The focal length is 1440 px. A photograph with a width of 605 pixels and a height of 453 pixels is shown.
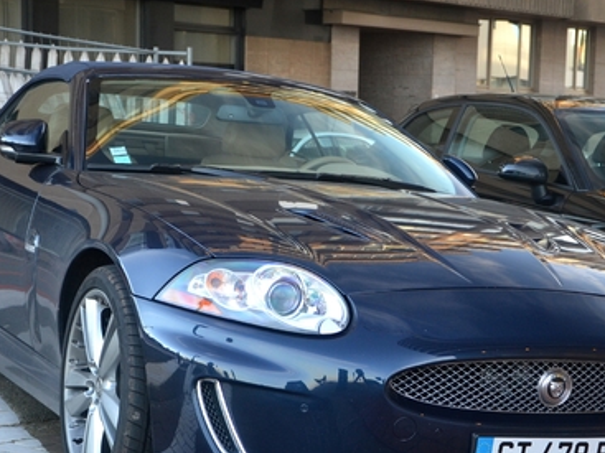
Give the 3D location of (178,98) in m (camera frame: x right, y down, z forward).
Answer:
(-0.48, -0.50, 5.60)

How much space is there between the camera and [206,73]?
592 centimetres

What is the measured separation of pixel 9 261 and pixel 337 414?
6.26 ft

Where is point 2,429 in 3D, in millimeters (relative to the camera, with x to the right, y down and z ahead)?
(-1152, 779, 5493)

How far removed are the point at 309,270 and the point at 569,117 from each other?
422cm

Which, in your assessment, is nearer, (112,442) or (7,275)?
(112,442)

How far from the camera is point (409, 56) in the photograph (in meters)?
30.0

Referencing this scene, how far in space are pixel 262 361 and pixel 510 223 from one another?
1.41 m

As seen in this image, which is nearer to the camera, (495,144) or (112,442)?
(112,442)

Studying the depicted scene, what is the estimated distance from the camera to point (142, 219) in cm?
444

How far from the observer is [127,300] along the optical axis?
4229 mm

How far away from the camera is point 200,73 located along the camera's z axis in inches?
232

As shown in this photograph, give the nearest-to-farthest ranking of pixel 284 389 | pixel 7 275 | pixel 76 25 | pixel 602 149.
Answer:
pixel 284 389, pixel 7 275, pixel 602 149, pixel 76 25

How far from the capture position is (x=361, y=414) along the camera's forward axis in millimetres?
3840

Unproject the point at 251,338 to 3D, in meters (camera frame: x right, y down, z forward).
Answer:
(-0.14, 0.31, 3.92)

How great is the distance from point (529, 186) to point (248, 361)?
4017 mm

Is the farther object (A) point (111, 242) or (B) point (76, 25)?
(B) point (76, 25)

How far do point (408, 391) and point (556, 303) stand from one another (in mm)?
592

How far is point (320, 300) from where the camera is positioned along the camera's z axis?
157 inches

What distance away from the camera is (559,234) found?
4986 mm

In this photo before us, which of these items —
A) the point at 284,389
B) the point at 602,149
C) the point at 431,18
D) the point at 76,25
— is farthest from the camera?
the point at 431,18

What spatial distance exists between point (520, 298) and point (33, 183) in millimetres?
2020

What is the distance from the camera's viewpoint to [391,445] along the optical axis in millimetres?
3866
